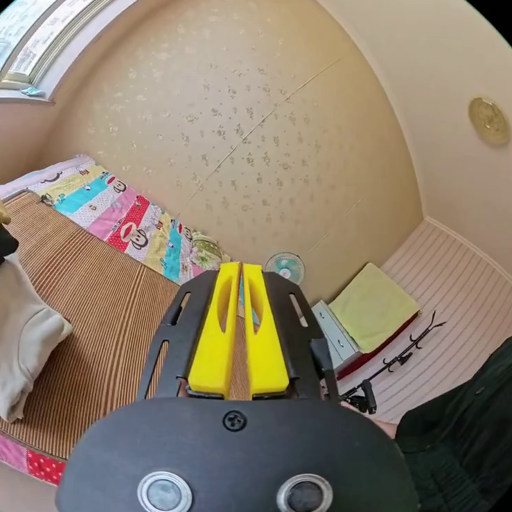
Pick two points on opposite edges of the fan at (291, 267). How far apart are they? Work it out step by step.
Real size: about 39.1 cm
Edges: (270, 258), (304, 272)
Size in pixels = sqrt((304 - 270)^2 + (272 - 258)^2) = 37 px
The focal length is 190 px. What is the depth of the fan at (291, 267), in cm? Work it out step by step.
Distance = focal length * real size / size in pixels = 190 * 39.1 / 37 = 200.8 cm
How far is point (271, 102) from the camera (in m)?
1.391
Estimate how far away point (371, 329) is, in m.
2.284
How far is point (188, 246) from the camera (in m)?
1.644
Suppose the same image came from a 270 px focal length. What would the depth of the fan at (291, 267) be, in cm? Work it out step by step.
Distance = focal length * real size / size in pixels = 270 * 39.1 / 37 = 285.3 cm
